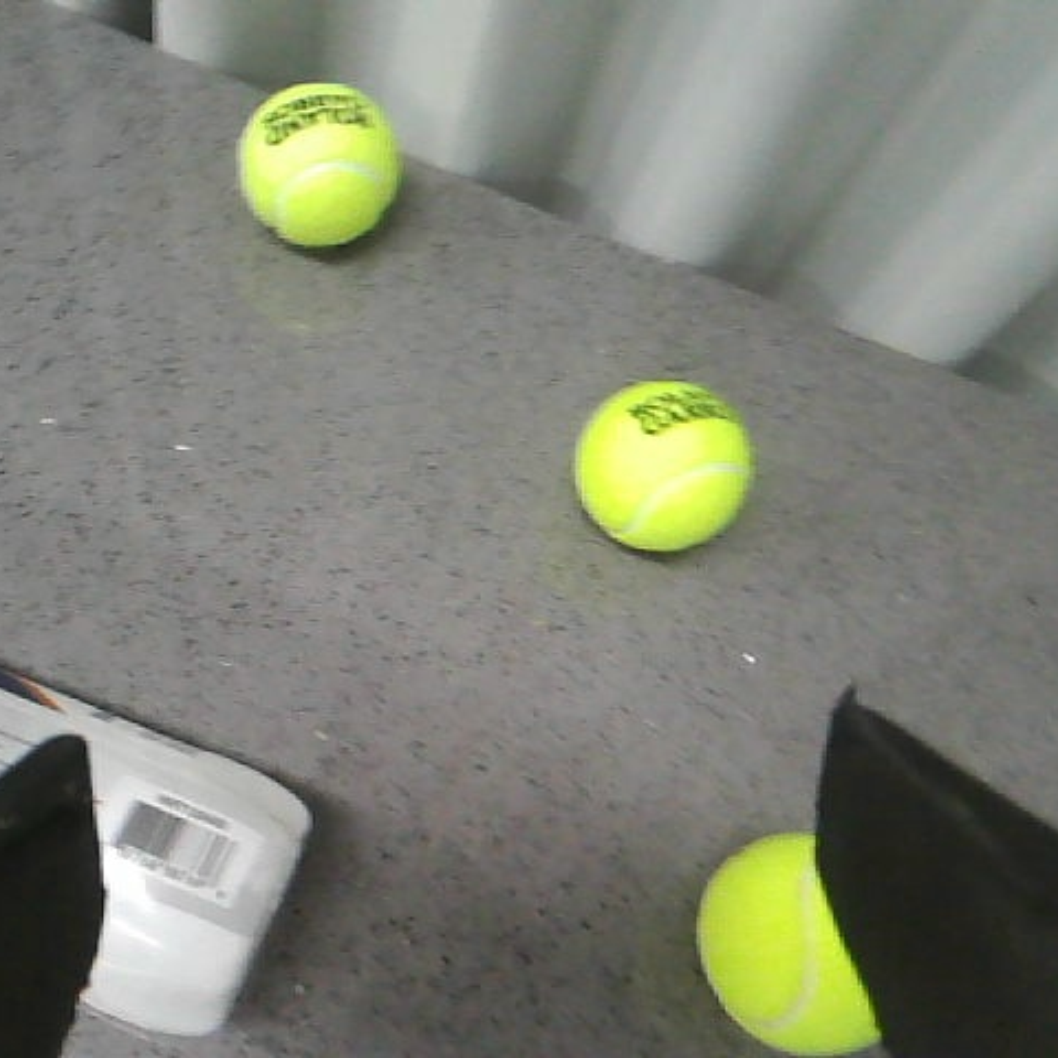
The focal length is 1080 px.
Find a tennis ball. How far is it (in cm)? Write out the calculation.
Position in the image: (662, 463)
Opposite edges: (576, 466), (750, 466)
Span in pixels = 750 - 576 = 174 px
Real span ≈ 6.6 cm
Distance from the camera = focal length × real span / span in pixels = 1080 × 6.6 / 174 = 41.0 cm
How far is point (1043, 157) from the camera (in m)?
0.44
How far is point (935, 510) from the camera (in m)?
0.49
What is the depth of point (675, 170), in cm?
51.0
